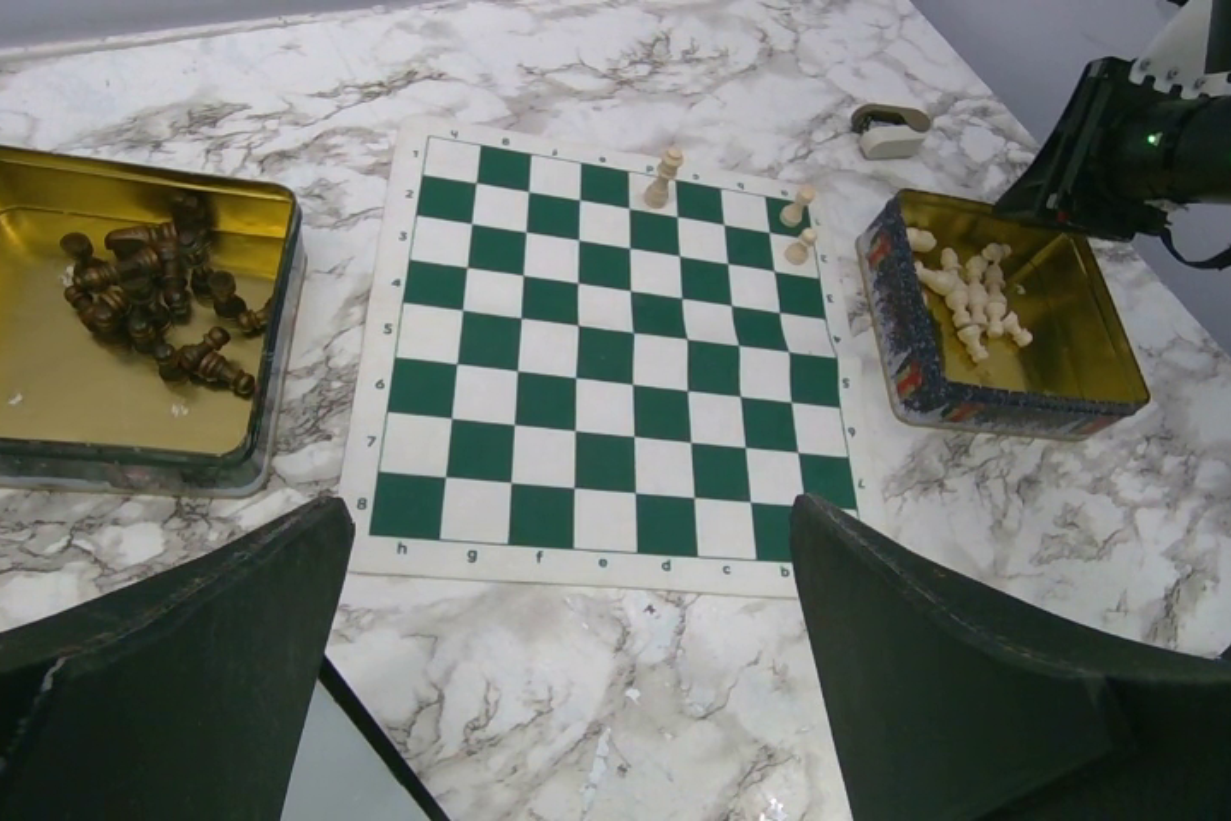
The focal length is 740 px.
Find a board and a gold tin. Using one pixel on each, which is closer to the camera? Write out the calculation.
Board: at (599, 418), depth ≈ 46.0 cm
Gold tin: at (19, 406), depth ≈ 37.8 cm
Depths: 37.8 < 46.0
Answer: gold tin
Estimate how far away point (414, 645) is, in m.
0.377
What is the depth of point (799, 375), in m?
0.512
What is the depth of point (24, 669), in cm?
6.6
